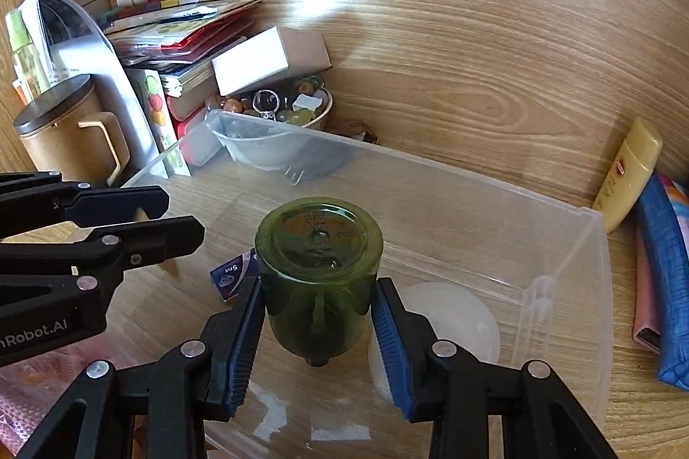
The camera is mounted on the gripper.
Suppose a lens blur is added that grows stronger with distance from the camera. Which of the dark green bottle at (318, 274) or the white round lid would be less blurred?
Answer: the dark green bottle
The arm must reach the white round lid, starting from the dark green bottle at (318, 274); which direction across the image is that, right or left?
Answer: right
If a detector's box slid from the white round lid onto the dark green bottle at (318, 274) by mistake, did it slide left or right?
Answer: left
